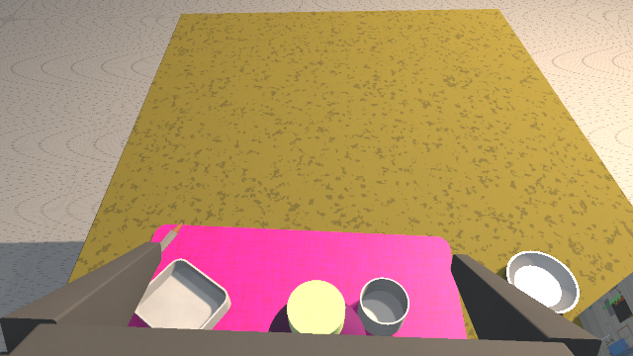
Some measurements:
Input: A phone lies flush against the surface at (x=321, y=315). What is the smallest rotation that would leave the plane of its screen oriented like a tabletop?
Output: Around 0 deg.
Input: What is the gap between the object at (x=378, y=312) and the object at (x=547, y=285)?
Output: Around 0.106 metres.
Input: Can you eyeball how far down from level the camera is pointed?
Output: Around 49 deg.
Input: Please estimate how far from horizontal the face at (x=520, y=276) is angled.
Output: Around 2 deg.
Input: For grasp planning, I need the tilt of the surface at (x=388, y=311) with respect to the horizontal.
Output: Around 0 deg.
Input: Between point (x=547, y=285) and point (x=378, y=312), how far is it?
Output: Around 0.173 metres.
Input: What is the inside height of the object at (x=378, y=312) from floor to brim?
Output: Around 0.025 metres.
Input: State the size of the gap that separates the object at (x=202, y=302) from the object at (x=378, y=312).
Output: Around 0.121 metres.
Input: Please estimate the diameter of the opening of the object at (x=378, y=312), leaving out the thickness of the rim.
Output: Around 0.041 metres.
